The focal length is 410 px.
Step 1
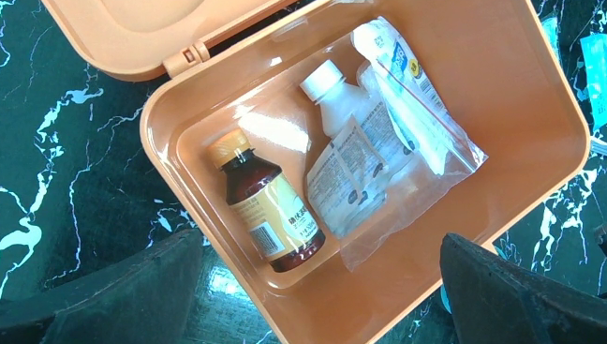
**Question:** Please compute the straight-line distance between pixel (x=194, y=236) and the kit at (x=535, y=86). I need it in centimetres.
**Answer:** 22.4

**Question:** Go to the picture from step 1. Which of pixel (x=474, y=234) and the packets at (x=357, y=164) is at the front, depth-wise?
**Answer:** pixel (x=474, y=234)

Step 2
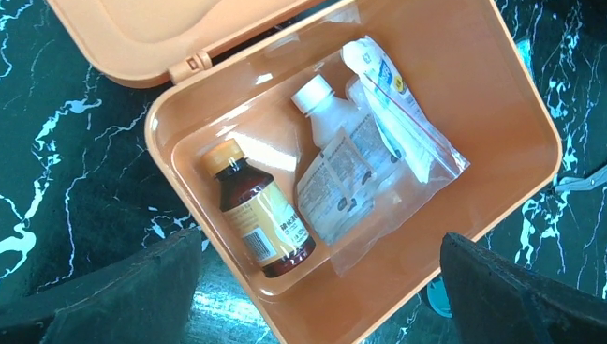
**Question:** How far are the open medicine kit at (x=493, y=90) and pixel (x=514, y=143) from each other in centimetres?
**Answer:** 4.1

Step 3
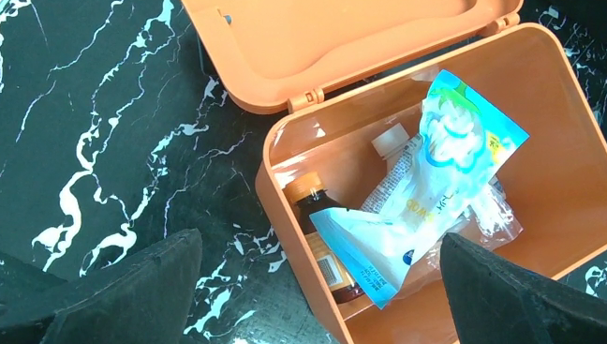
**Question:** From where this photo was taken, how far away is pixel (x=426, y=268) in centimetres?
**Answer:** 32.1

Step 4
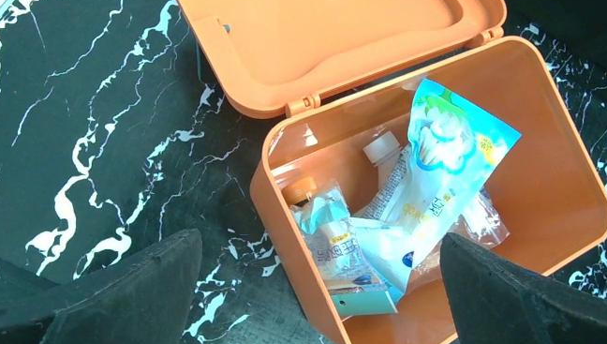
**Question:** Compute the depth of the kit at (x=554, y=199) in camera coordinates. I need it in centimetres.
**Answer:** 30.8

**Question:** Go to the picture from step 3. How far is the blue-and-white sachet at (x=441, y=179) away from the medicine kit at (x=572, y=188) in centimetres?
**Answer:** 11.4

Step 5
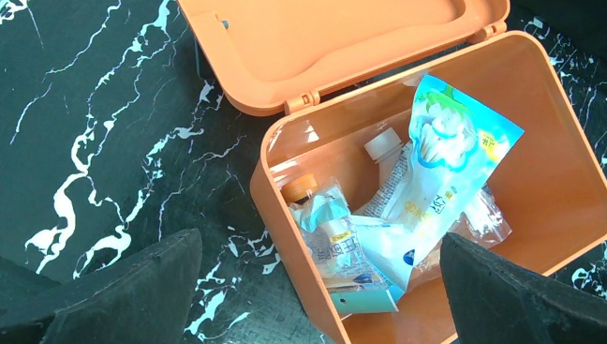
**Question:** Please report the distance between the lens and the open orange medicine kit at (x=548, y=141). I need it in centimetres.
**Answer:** 29.6

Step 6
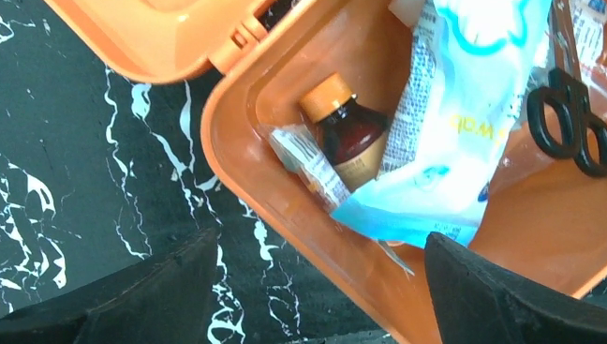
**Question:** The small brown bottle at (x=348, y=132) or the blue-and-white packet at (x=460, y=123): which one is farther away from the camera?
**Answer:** small brown bottle

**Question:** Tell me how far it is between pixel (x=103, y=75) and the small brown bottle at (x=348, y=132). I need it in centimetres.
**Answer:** 15.1

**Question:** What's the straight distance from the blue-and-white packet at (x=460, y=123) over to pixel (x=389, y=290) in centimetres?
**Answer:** 8.3

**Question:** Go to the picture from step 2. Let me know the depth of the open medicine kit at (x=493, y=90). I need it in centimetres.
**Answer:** 27.6

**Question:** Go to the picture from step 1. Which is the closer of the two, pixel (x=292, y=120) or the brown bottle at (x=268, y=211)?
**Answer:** brown bottle at (x=268, y=211)

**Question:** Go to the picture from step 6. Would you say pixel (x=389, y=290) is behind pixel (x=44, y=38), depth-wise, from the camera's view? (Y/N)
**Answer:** N.

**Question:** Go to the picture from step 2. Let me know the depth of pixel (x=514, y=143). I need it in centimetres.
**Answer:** 27.9

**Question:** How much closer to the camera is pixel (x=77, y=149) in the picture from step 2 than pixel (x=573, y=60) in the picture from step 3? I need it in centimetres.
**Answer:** 13.4

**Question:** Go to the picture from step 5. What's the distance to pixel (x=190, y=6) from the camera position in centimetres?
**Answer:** 25.7

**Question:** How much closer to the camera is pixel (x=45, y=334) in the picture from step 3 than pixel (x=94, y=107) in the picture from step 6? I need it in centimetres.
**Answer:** 18.5

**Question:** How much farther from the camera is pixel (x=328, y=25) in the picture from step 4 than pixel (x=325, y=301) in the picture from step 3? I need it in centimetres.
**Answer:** 7.2

